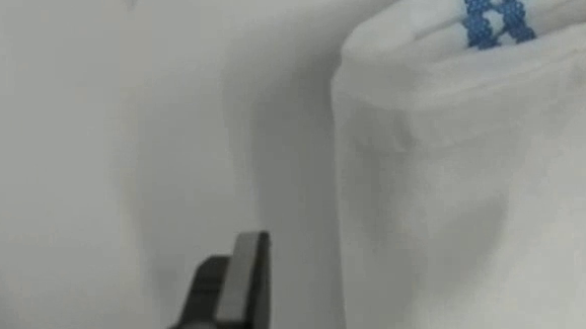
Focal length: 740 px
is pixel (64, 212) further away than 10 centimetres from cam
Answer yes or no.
yes
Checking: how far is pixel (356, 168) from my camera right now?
18.0 centimetres
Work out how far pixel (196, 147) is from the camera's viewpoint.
21.4 centimetres
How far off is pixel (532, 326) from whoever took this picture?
21.0 centimetres
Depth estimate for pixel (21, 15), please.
18.2 centimetres
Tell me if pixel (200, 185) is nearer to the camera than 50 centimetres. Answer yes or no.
yes
